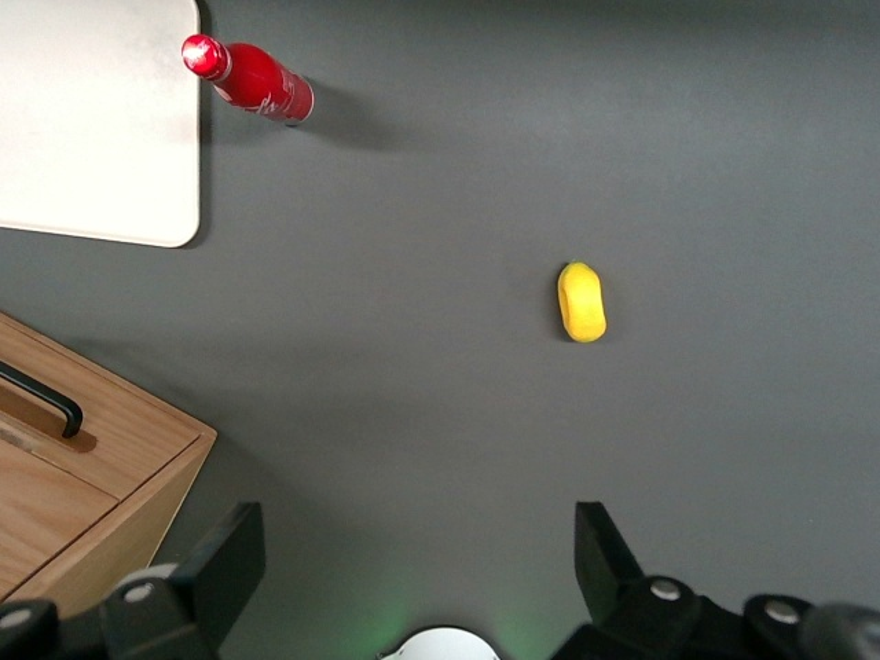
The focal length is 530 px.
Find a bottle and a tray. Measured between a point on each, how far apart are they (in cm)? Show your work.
Bottle: at (252, 79), depth ≈ 41.1 cm
Tray: at (96, 124), depth ≈ 55.3 cm
Difference across the image ≈ 21.8 cm
Depth difference = 55.3 − 41.1 = 14.2 cm
Distance = √(difference across the image² + depth difference²) = √(21.8² + 14.2²) = 26.0 cm
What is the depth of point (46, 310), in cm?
60.5
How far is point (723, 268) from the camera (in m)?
0.571
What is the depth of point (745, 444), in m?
0.621
